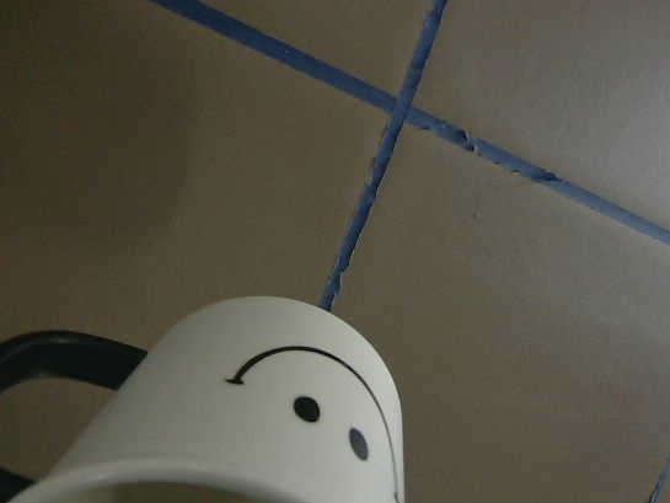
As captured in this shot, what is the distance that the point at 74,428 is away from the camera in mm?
299

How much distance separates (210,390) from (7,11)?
21.8 centimetres

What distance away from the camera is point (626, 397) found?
0.466 meters

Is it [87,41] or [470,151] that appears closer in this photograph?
[87,41]

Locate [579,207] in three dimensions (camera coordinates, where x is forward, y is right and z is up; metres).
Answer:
(0.395, 0.171, 0.031)

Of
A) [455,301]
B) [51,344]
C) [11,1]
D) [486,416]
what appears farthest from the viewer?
[486,416]

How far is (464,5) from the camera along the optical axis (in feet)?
1.057

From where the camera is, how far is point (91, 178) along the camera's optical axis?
0.273 m

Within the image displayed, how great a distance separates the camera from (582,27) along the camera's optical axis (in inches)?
14.07

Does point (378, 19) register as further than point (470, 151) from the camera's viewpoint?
No

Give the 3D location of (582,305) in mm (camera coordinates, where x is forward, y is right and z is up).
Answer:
(420, 184, -40)

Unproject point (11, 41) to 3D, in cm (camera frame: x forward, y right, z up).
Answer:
(24.7, -13.8, 9.0)

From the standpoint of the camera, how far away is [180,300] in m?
0.304

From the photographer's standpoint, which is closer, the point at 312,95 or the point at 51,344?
the point at 51,344

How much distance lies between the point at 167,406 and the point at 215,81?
212 mm

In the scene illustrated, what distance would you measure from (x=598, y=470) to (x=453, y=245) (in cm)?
26.3

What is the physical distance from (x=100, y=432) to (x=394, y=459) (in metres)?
0.061

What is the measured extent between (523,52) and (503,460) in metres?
0.292

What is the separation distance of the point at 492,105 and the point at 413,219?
0.281ft

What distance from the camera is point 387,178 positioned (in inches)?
13.07

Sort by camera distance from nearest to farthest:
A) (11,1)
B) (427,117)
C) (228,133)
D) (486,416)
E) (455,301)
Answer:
(11,1), (228,133), (427,117), (455,301), (486,416)

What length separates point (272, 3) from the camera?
0.283 metres

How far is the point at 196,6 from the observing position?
0.886 ft
